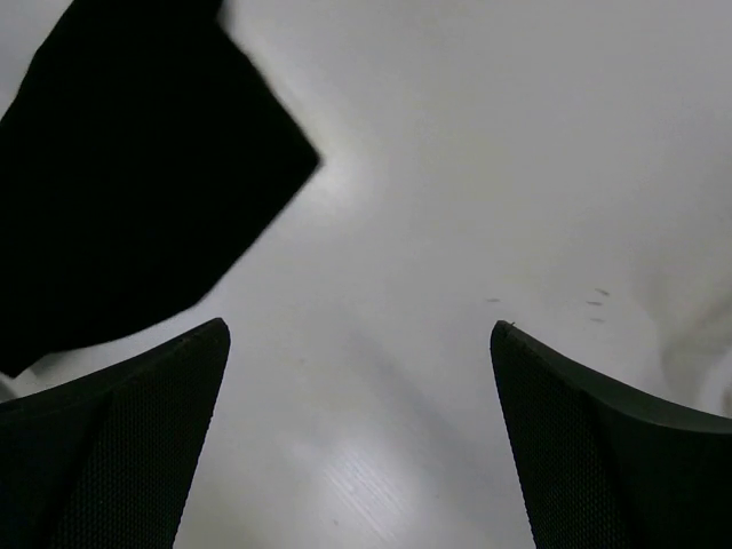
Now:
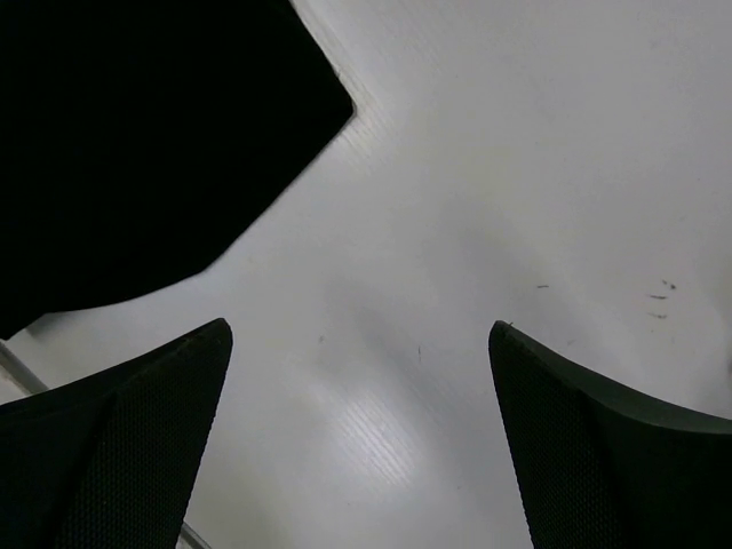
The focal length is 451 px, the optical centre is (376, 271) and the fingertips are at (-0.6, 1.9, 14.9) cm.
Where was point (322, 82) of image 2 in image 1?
[291, 139]
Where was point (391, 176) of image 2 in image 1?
[355, 213]
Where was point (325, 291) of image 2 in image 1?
[304, 317]
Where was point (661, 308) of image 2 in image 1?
[597, 313]
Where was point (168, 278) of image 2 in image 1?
[162, 313]
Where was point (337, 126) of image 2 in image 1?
[306, 174]
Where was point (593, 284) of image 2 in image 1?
[536, 296]
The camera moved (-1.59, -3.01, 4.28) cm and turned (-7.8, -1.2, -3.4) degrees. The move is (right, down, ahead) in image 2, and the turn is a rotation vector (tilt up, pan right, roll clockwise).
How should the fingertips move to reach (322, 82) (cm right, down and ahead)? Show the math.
In image 1: (291, 139)
Lens distortion: small
Without the rotation = (291, 139) rotated by (7.8, 1.2, 3.4) degrees = (307, 65)
Disparity in y = 65 - 82 = -17 px
Pixels from centre = 65 - 271 = -206 px
Depth = (focal length × move down - pixels from centre × move ahead) / disparity = (451 × (-3.01) - (-206) × 4.28) / (-17) = (-1357.51 - (-881.68)) / (-17) = -475.83 / (-17) = 28.0 cm
Right of the camera = (x - centre x) × depth / focal length = (322 - 376) × 28.0 / 451 = -3.4 cm
Down from the camera = (y - centre y) × depth / focal length = (82 - 271) × 28.0 / 451 = -11.7 cm
From the fingertips = (right, down, depth) - fingertips = (-3.4, -11.7, 28.0) - (-0.6, 1.9, 14.9) = (-2.8, -13.6, 13.1) cm
If I closed now, would that point be between the fingertips? no
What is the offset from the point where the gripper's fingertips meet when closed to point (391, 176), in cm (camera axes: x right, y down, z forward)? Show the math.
In image 1: (355, 213)
Lens distortion: small
Without the rotation = (355, 213) rotated by (7.8, 1.2, 3.4) degrees = (369, 148)
Disparity in y = 148 - 176 = -28 px
Pixels from centre = 148 - 271 = -123 px
Depth = (focal length × move down - pixels from centre × move ahead) / disparity = (451 × (-3.01) - (-123) × 4.28) / (-28) = (-1357.51 - (-526.44)) / (-28) = -831.07 / (-28) = 29.7 cm
Right of the camera = (x - centre x) × depth / focal length = (391 - 376) × 29.7 / 451 = 1.0 cm
Down from the camera = (y - centre y) × depth / focal length = (176 - 271) × 29.7 / 451 = -6.3 cm
From the fingertips = (right, down, depth) - fingertips = (1.0, -6.3, 29.7) - (-0.6, 1.9, 14.9) = (1.6, -8.2, 14.8) cm
If I closed now, would that point be between the fingertips? no
